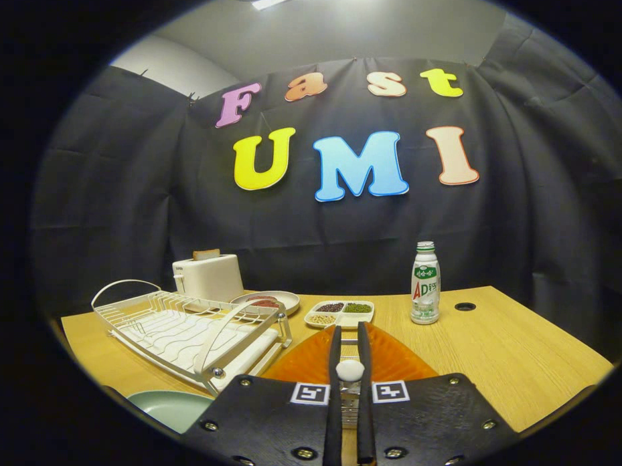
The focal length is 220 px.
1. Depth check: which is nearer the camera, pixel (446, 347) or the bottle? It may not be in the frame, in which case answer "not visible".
Pixel (446, 347)
